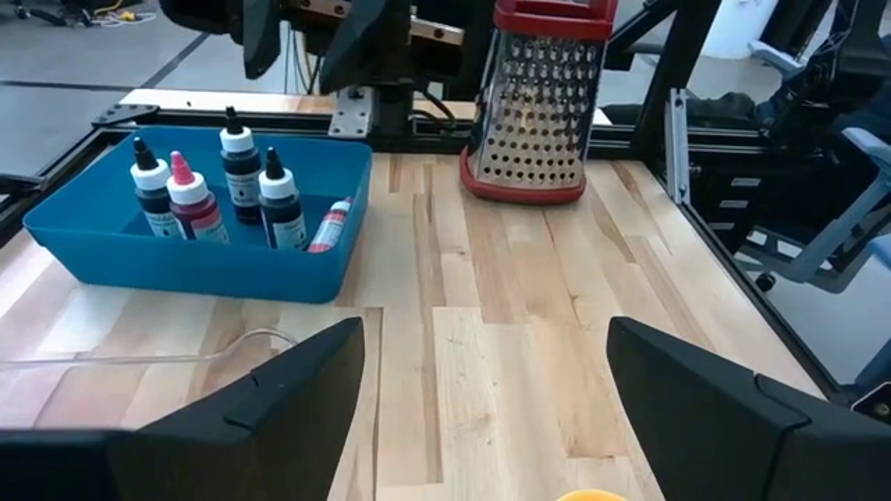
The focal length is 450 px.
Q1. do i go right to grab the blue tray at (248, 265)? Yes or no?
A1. No.

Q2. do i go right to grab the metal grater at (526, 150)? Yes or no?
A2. Yes.

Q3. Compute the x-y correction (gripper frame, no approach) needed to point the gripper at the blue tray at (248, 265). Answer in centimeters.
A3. It's 17.3 cm left and 7.6 cm down in the gripper's frame.

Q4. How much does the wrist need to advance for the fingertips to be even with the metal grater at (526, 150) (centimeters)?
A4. That'd be 41.1 cm.

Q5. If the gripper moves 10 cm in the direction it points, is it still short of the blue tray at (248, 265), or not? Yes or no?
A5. Yes.

